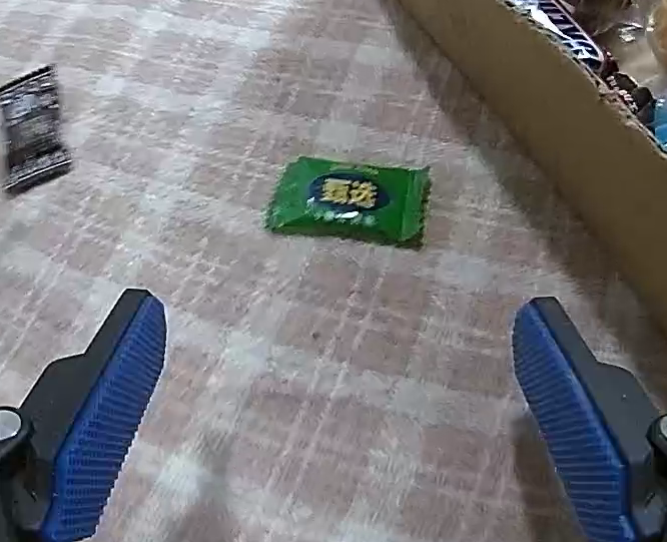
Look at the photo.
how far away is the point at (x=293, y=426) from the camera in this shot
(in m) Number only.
0.155
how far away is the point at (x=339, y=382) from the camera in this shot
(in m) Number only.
0.159
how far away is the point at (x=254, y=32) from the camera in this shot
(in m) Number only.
0.223
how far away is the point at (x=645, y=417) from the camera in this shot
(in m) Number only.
0.082
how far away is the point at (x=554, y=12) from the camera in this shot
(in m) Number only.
0.174
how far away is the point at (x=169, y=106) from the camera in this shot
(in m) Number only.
0.211
